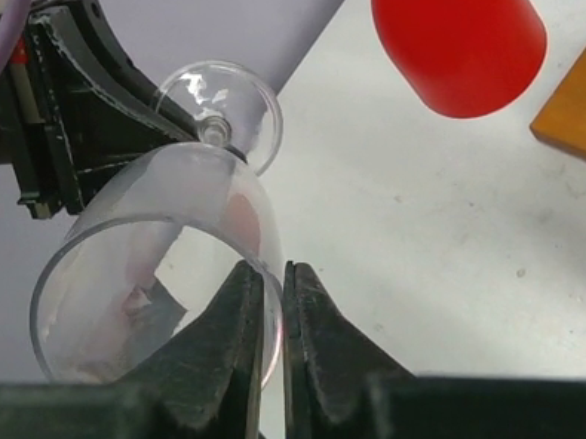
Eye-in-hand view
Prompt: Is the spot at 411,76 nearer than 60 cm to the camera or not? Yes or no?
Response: yes

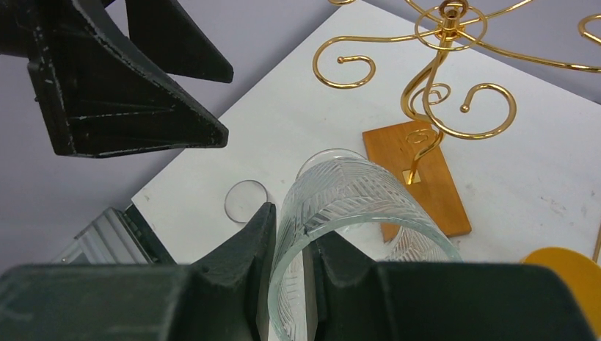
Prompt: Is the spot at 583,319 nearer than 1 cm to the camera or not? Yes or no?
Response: no

